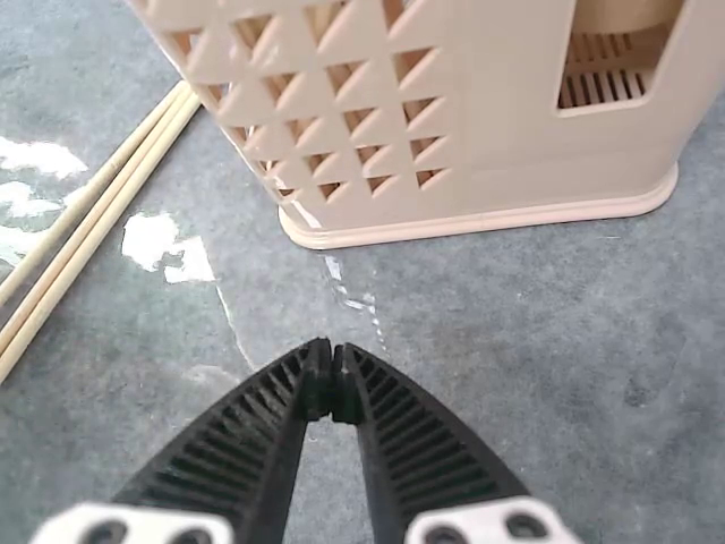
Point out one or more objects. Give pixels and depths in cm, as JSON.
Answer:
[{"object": "basket", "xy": [510, 149], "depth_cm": 14.7}]

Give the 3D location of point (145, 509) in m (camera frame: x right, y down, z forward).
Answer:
(-0.034, 0.035, 0.075)

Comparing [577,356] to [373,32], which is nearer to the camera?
[373,32]

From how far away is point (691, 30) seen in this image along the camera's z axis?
4.38 inches

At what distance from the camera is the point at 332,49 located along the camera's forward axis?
11.2cm

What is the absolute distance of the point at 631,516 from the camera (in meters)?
0.143

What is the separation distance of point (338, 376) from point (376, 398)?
16mm

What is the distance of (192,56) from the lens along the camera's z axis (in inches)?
4.49

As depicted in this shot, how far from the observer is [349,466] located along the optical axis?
16.3 centimetres

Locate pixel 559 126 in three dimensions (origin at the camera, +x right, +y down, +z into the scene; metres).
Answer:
(0.050, -0.040, 0.139)

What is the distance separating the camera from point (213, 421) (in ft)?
0.320

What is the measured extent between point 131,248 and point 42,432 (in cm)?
7.7

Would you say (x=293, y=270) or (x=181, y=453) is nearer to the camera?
(x=181, y=453)

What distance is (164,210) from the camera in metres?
0.221

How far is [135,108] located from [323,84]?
17.2 cm

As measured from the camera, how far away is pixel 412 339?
0.579ft

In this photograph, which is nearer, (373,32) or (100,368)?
(373,32)

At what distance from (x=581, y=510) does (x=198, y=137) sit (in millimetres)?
210
